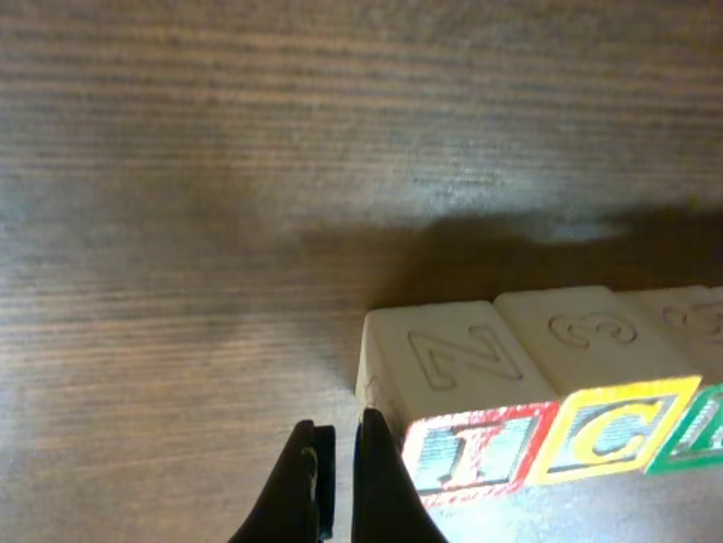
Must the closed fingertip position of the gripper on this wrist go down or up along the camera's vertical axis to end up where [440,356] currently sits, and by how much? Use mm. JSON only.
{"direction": "up", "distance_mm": 17}

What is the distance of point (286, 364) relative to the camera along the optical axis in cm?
11.2

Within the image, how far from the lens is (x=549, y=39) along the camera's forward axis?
0.277ft

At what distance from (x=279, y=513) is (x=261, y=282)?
0.047 meters

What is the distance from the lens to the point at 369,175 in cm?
9.0

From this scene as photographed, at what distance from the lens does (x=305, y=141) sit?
0.084 m

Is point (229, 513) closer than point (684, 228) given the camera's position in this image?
No

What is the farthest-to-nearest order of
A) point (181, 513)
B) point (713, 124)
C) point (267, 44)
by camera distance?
1. point (181, 513)
2. point (713, 124)
3. point (267, 44)

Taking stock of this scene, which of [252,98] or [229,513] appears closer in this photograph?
[252,98]

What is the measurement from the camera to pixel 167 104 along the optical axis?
2.95 inches

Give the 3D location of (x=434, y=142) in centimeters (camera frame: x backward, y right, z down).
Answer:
(-9.0, 1.3, -2.3)

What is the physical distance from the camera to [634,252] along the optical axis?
0.117m

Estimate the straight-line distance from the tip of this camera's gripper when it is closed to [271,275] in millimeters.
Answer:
35

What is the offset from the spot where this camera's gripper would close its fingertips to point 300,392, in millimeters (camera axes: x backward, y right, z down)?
(-23, -7, -4)

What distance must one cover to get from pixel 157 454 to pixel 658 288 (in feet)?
0.434

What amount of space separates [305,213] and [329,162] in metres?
0.011

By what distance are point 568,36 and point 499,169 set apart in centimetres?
2.5

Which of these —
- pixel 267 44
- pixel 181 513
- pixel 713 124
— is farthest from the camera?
pixel 181 513

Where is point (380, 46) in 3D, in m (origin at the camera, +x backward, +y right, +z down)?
(-0.078, 0.003, -0.036)

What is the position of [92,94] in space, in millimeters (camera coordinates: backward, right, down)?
(-71, -41, -27)

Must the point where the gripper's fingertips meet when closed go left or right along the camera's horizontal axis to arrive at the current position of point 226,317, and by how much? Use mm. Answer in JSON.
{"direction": "left", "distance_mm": 20}

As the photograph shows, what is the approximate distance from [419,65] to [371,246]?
0.035m

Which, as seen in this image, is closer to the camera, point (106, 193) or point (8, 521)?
point (106, 193)

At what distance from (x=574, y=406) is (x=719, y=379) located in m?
0.032

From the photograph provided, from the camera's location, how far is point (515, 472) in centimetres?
10.2

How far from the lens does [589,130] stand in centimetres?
9.6

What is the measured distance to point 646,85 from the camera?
0.093 meters
